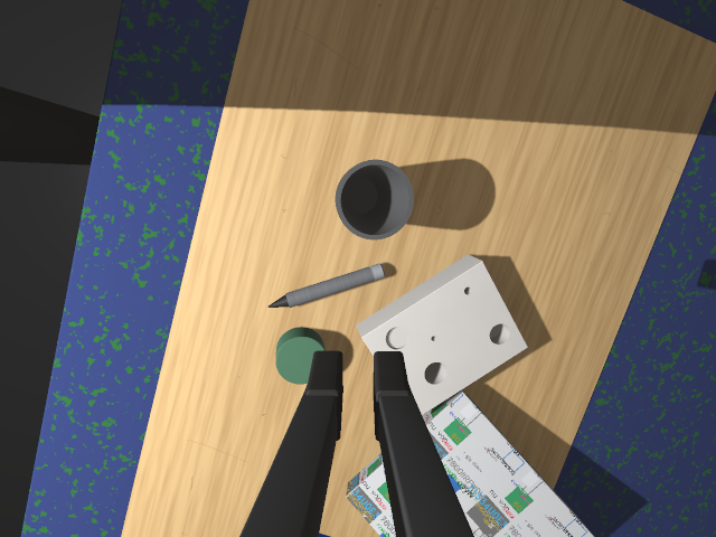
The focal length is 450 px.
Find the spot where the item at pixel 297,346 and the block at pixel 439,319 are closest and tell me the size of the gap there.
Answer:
1.2 inches
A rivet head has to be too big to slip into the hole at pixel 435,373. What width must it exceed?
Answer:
0.8 inches
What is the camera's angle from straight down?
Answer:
15 deg
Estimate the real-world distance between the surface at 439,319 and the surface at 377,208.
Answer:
4.0 inches
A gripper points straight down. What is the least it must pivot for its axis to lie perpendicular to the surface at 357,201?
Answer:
0 deg
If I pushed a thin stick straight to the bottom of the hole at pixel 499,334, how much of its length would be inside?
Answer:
0.6 inches
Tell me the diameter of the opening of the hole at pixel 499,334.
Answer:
0.7 inches
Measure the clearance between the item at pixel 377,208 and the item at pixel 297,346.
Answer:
3.8 inches
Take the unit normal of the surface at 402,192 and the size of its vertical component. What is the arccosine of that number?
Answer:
84 deg
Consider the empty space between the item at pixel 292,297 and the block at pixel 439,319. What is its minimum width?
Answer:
1.0 inches
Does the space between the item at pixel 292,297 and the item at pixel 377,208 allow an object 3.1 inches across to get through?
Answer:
No
